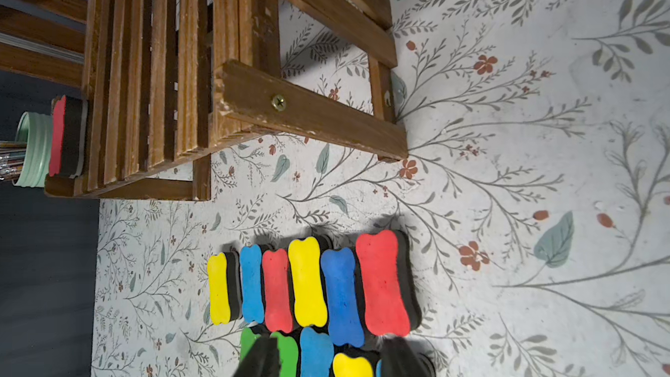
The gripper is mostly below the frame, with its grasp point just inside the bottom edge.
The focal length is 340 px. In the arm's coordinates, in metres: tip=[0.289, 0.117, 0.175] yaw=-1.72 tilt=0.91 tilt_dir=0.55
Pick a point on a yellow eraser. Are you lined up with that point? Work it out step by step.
Yellow eraser: at (302, 250)
Where the gripper would land if lowered vertically: (496, 284)
Error right in the image ≈ -0.159 m
Error up in the image ≈ 0.016 m
Image right, in the arm's axes = (cos(yaw), sin(yaw)) = (cos(-1.72), sin(-1.72)) = (-0.149, -0.989)
Image up, in the arm's axes = (-sin(yaw), cos(yaw)) = (0.989, -0.149)
Move = error right * image right + error up * image up = -0.159 * (-0.149, -0.989) + 0.016 * (0.989, -0.149) = (0.040, 0.155) m
Target = tip + move = (0.289, 0.117) + (0.040, 0.155) = (0.329, 0.272) m
Distance to move = sqrt(0.040^2 + 0.155^2) = 0.160 m
Lined up (within 0.02 m)? 0.160 >= 0.02, so no
